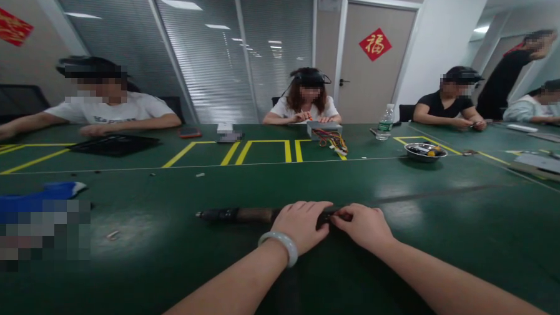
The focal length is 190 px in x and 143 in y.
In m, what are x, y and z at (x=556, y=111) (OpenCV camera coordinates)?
(2.538, -0.576, 1.216)

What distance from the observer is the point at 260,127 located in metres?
1.149

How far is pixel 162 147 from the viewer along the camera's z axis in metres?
0.929

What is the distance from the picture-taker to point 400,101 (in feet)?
8.426

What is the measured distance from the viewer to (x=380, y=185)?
0.533 meters

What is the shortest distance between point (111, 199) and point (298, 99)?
3.248 ft

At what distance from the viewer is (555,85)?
1.130 meters

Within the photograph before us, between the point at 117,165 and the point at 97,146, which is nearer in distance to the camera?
the point at 117,165

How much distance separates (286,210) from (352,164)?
401 millimetres

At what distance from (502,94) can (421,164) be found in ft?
8.168

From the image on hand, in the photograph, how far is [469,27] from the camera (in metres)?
1.940

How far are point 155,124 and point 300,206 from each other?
40.48 inches

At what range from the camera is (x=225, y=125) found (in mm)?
1129

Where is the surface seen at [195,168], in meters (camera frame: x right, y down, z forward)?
(-0.267, 0.048, 0.734)

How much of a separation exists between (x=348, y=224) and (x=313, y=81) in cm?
105.9

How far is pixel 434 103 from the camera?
3.978 feet

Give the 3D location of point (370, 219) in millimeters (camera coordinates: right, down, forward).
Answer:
(169, 156, 334)

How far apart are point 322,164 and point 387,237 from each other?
1.359 ft

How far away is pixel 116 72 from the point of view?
1296 millimetres
